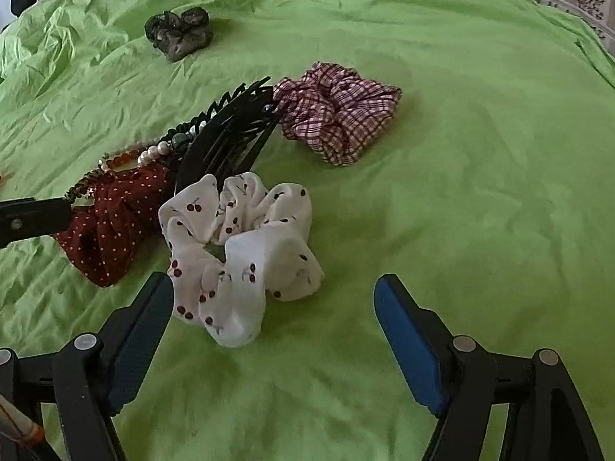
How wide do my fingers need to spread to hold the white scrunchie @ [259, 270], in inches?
2.4

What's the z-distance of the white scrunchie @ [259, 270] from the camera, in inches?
4.6

